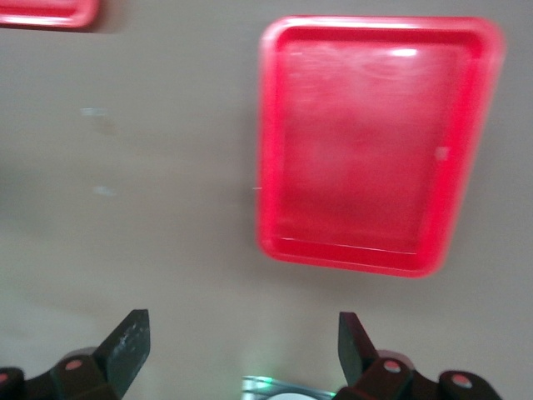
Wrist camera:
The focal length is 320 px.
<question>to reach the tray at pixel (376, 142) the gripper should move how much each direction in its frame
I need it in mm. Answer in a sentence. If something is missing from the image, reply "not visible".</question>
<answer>Go 159 mm to the right, 108 mm up and 286 mm forward.</answer>
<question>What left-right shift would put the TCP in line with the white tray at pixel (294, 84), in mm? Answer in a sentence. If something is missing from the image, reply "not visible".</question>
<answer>not visible</answer>
